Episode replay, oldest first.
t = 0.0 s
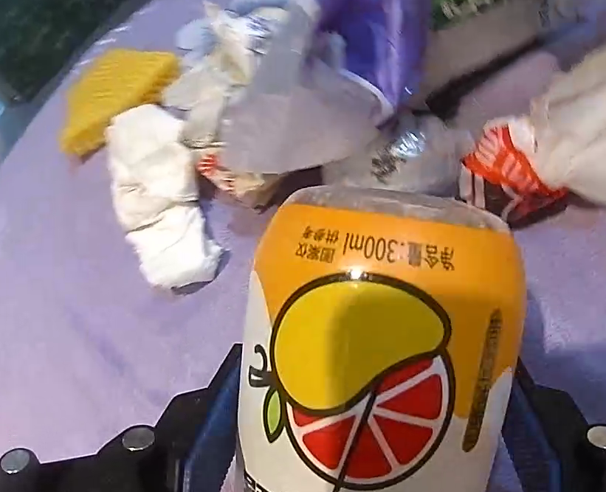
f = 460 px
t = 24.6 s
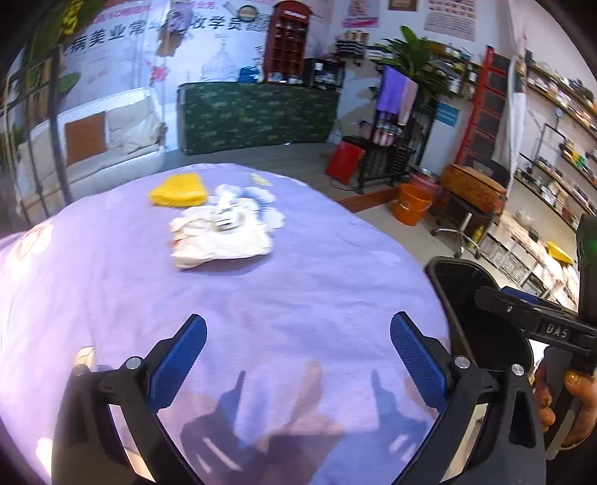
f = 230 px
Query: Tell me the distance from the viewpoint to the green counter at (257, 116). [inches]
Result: 81.1 inches
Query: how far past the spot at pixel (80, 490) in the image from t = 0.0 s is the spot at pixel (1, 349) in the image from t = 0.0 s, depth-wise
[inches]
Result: 5.9 inches
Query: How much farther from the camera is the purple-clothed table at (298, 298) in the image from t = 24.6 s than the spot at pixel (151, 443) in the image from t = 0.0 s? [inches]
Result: 6.3 inches
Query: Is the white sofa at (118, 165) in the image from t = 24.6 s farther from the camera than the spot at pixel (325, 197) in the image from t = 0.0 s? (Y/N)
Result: Y
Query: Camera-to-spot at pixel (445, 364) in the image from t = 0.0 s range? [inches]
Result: 2.9 inches
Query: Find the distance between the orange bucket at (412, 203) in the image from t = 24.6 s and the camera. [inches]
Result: 62.0 inches
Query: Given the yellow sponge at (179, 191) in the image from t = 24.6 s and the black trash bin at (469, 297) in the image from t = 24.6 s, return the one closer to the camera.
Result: the yellow sponge
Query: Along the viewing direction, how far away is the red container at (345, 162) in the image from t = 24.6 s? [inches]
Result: 66.5 inches
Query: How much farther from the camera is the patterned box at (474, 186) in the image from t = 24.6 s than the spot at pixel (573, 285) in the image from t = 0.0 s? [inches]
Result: 41.8 inches
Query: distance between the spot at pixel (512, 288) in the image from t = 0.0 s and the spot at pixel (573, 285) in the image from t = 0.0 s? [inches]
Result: 3.0 inches
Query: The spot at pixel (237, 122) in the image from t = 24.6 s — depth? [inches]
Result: 78.0 inches
